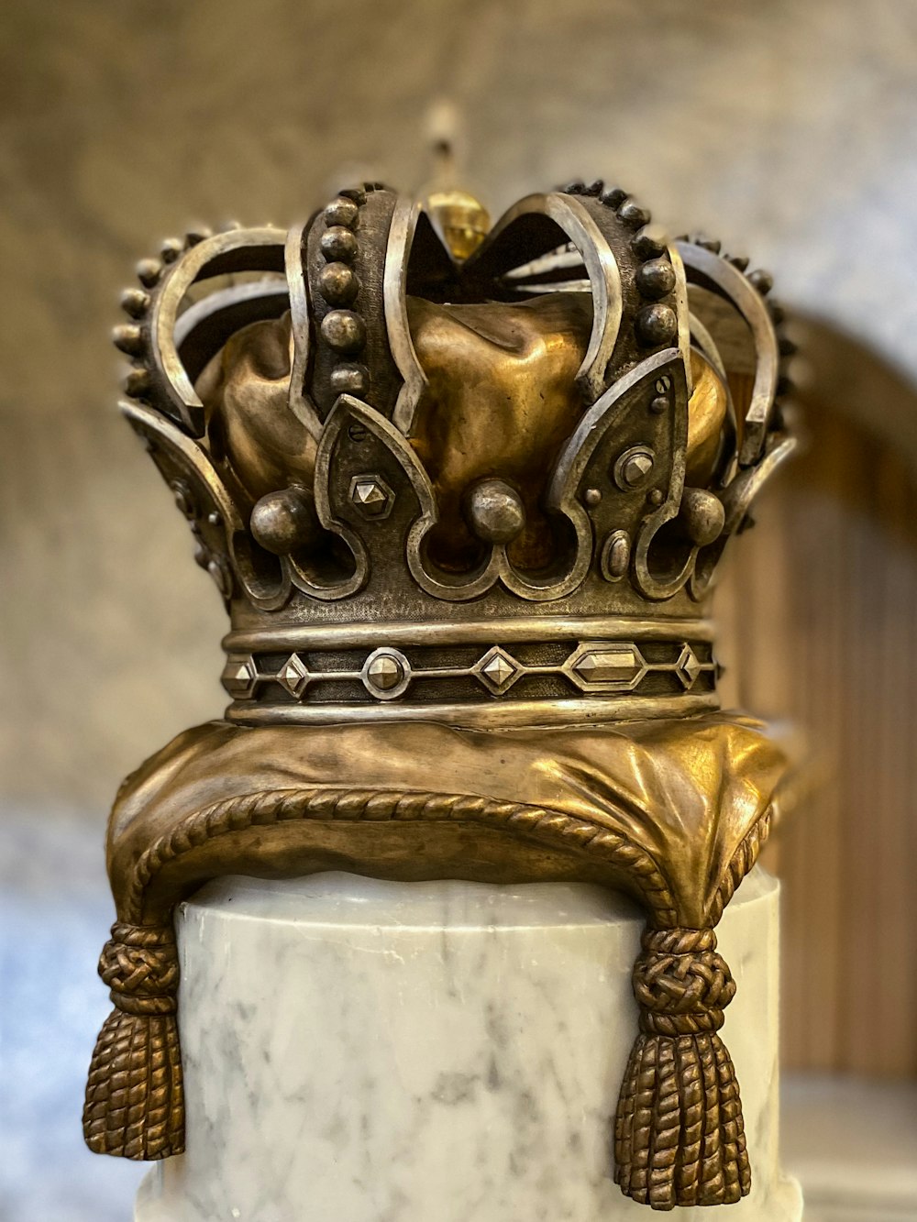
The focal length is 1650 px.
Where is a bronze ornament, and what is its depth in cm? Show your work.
Position in the image: (458, 601)
Endpoints: (436, 198), (635, 1195)
Size in pixels = √((635 - 436)² + (1195 - 198)²) = 1017 px
True size ≈ 52.9 cm
Depth = focal length · true size / size in pixels = 1650 · 52.9 / 1017 = 85.8 cm
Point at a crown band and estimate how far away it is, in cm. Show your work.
Position in the image: (476, 679)
Endpoints: (226, 687), (714, 676)
Size in pixels = √((714 - 226)² + (687 - 676)²) = 488 px
True size ≈ 25.7 cm
Depth = focal length · true size / size in pixels = 1650 · 25.7 / 488 = 86.9 cm
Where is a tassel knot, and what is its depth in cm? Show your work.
Position in the image: (681, 1081)
Endpoints: (681, 929), (681, 1205)
Size in pixels = 1205 - 929 = 276 px
True size ≈ 13.4 cm
Depth = focal length · true size / size in pixels = 1650 · 13.4 / 276 = 80.1 cm
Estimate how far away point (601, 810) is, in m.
0.804
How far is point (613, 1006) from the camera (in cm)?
82.3
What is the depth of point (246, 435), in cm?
88.4
